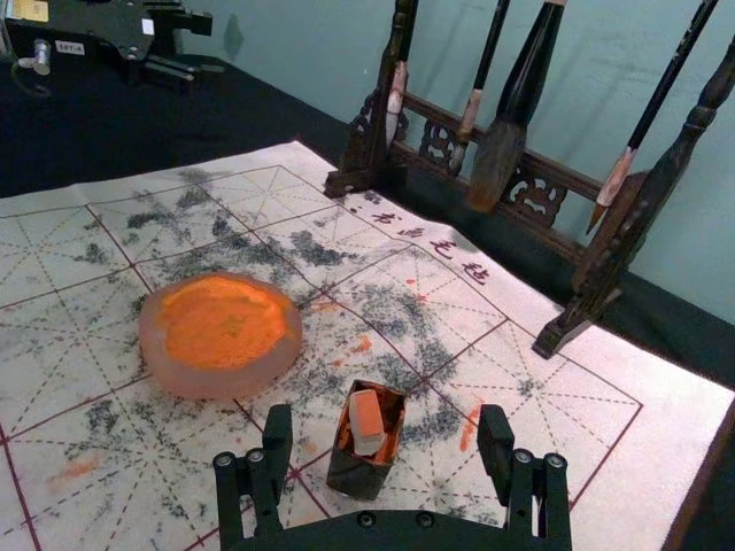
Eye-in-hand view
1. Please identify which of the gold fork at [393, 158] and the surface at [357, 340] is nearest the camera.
not found
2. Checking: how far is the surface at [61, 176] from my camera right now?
40.8 centimetres
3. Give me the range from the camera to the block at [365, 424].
17.2 centimetres
